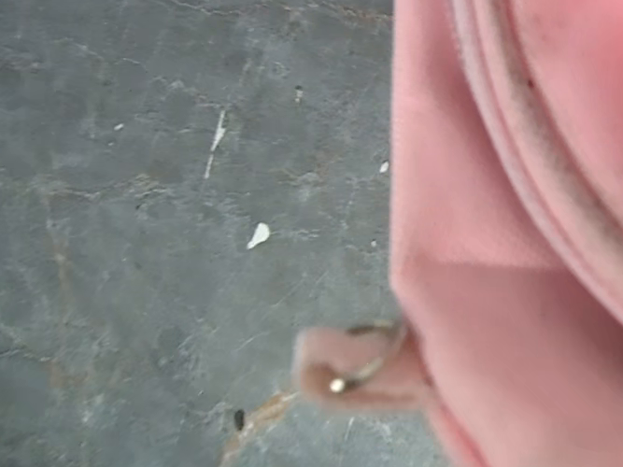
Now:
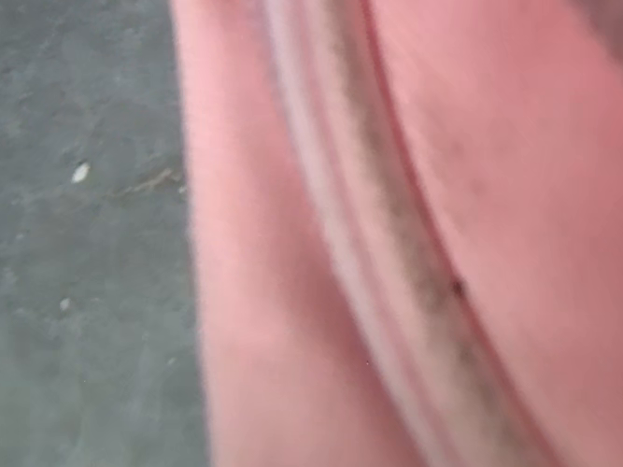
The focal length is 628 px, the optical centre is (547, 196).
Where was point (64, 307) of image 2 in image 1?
[373, 246]
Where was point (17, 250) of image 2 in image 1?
[348, 211]
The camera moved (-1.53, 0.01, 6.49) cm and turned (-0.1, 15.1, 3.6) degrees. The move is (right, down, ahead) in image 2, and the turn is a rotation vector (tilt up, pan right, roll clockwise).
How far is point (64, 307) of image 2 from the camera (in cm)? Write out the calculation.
Same point in image 1: (373, 246)
Lens distortion: small, but non-square pixels can throw off triangulation
Estimated depth ~ 12.3 cm
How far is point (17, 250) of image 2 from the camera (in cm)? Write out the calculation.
Same point in image 1: (348, 211)
Lens distortion: small
Corrected for the turn = (348, 211) rotated by (0.1, -15.1, -3.6) degrees = (146, 232)
Parallax in x = 146 - 17 = 129 px
Pixels from centre = 146 - 547 = -401 px
Depth = (focal length * move right - pixels from centre * move ahead) / parallax = (628 * (-1.53) - (-401) * 6.49) / 129 = (-960.84 - (-2602.49)) / 129 = 1641.65 / 129 = 12.7 cm
